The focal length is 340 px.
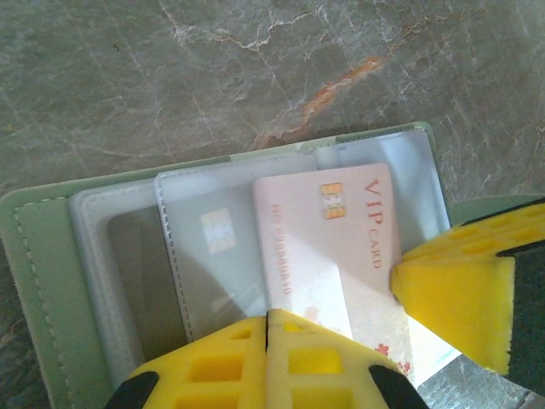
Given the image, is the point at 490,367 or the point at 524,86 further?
the point at 524,86

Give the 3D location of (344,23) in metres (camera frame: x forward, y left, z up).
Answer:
(0.139, -0.032, 0.076)

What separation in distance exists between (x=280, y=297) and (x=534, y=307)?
0.068m

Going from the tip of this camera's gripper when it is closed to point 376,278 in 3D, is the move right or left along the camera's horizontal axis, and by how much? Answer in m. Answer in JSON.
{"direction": "right", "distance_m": 0.036}

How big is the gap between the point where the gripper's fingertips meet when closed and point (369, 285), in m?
0.040

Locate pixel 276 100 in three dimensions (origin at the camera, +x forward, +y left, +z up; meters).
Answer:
(0.118, -0.003, 0.037)

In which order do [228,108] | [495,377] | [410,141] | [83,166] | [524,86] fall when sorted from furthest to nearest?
1. [524,86]
2. [495,377]
3. [410,141]
4. [228,108]
5. [83,166]

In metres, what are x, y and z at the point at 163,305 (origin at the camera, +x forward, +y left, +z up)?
(0.085, 0.027, -0.026)

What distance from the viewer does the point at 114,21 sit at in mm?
93

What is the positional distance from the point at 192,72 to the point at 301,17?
0.053 meters

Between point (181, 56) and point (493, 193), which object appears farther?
point (493, 193)

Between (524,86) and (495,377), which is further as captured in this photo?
(524,86)

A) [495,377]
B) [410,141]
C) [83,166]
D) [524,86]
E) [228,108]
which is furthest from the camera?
[524,86]

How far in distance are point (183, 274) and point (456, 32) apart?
19.4 centimetres

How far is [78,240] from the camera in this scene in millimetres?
82

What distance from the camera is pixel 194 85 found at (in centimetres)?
10.3

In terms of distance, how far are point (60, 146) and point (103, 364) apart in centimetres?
5.6

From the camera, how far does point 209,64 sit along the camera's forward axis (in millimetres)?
106

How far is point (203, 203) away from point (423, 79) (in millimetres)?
134

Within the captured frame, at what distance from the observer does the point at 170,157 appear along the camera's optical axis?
0.098 metres

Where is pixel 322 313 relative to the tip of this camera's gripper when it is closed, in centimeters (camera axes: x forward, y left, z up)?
(1.1, -1.6, 0.1)

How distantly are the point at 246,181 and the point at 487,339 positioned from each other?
8.2cm

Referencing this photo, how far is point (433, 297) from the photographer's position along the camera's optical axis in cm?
10.7

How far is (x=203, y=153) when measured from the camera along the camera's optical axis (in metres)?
0.103

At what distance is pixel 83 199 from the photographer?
79 millimetres

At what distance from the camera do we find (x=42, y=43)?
0.274 feet

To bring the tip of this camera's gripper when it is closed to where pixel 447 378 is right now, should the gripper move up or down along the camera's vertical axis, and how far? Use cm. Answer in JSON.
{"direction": "down", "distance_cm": 4.5}
